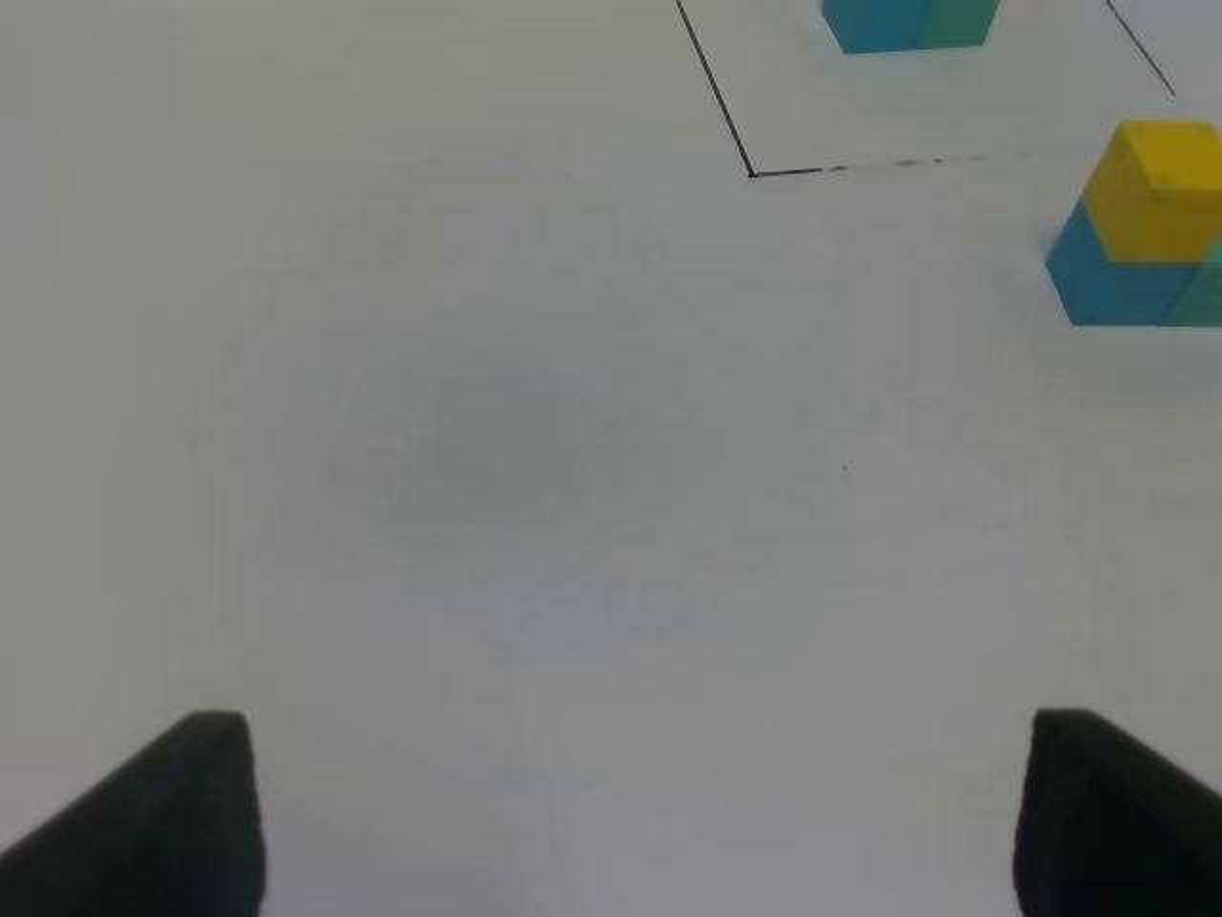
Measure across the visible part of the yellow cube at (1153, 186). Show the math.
Actual span ≈ 5.5 cm
Endpoints: (1153, 123), (1153, 262)
Apparent span = 262 - 123 = 139 px
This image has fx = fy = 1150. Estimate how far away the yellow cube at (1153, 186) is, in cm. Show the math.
Depth = focal length × actual span / apparent span = 1150 × 5.5 / 139 = 45.5 cm
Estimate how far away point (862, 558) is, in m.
0.418
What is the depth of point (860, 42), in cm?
61.0
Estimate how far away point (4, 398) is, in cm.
42.4
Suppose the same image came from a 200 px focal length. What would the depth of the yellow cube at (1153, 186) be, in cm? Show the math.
Depth = focal length × actual span / apparent span = 200 × 5.5 / 139 = 7.9 cm
